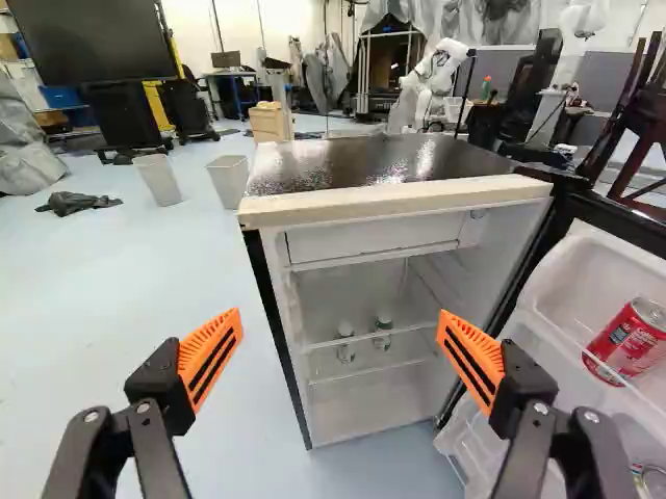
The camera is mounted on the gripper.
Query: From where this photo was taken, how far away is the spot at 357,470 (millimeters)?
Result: Looks like 720 millimeters.
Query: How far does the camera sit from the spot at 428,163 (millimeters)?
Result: Maybe 431 millimeters.
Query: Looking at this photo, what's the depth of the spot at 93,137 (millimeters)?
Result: Its depth is about 4400 millimeters.
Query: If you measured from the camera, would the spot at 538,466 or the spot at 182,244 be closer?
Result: The spot at 538,466 is nearer.
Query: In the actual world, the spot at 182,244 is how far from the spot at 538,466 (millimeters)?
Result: Just about 2021 millimeters.
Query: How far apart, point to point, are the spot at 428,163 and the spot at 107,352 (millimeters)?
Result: Roughly 1421 millimeters.
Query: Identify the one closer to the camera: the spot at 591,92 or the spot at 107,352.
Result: The spot at 107,352, I think.
